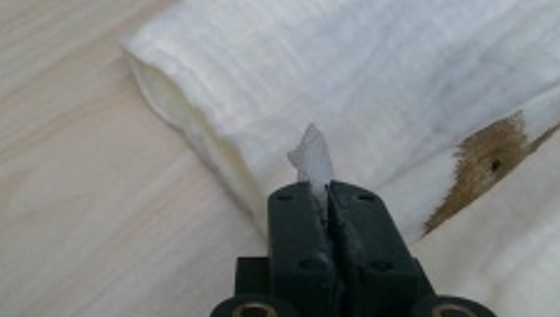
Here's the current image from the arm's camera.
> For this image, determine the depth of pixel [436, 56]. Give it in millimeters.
Looks like 179 mm.
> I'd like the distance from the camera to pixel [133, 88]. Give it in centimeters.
About 18.2 cm.
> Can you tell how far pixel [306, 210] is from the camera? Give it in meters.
Around 0.097 m.
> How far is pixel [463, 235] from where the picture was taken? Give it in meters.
Roughly 0.148 m from the viewpoint.
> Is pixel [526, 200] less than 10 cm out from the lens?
No.
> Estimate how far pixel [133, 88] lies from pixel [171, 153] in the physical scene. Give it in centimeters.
About 3.0 cm, straight-line.
